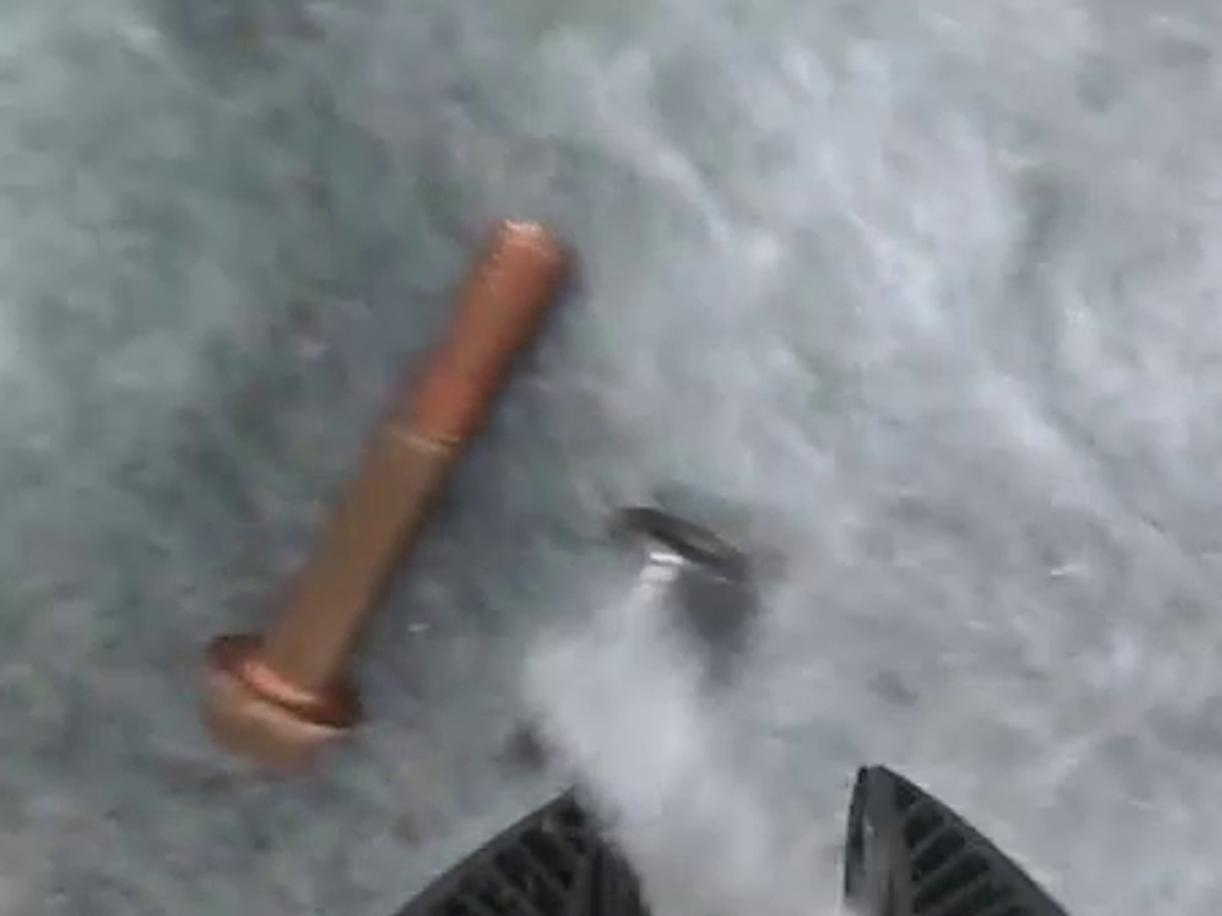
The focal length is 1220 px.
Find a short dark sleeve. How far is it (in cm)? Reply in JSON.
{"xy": [681, 562], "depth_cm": 16.0}
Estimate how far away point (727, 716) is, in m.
0.165
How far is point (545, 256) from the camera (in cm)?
14.7
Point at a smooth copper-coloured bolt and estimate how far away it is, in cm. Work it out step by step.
Location: (383, 502)
Edges: (236, 752), (570, 262)
Apparent span = √((570 - 236)² + (752 - 262)²) = 593 px
Physical span ≈ 7.4 cm
Depth = focal length × physical span / apparent span = 1220 × 7.4 / 593 = 15.2 cm
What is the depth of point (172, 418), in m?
0.158
